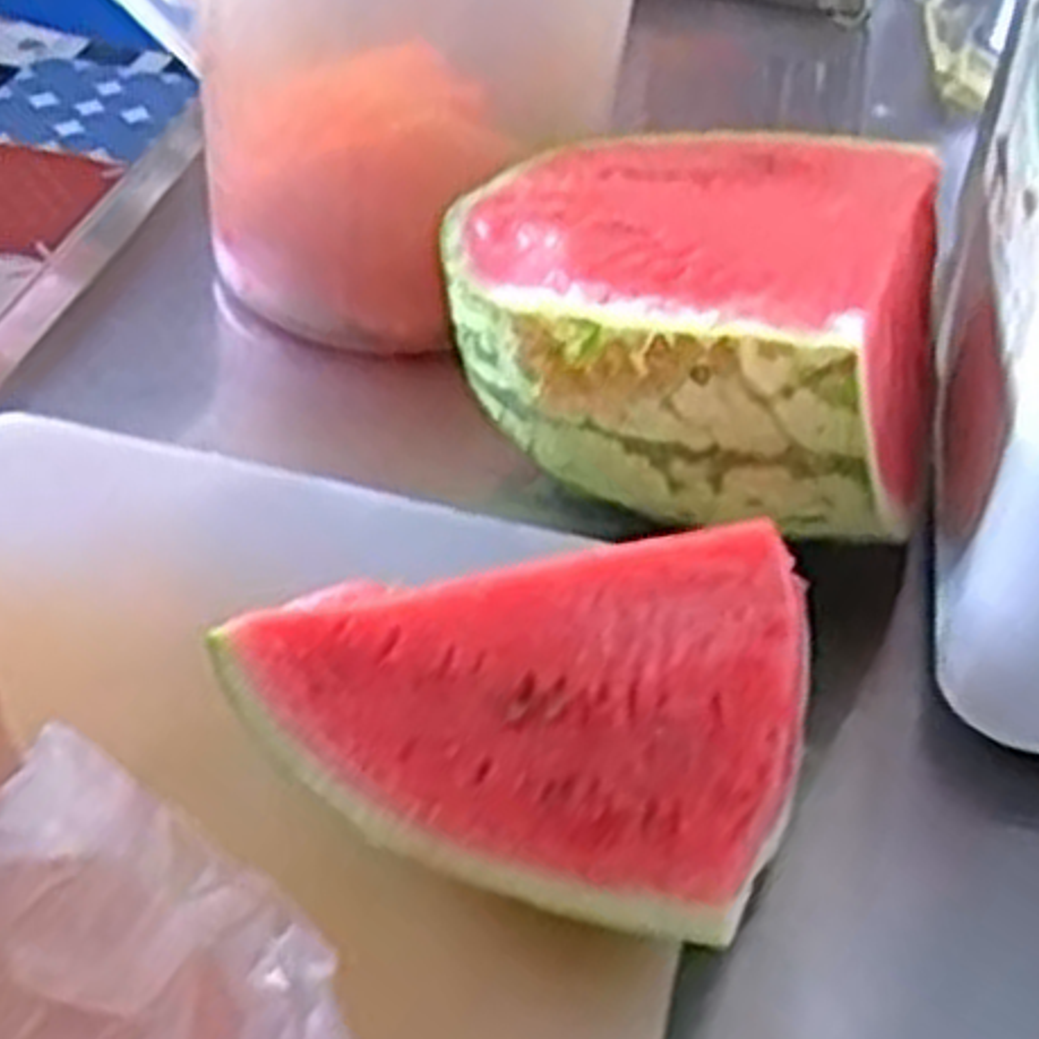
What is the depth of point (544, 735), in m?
0.41
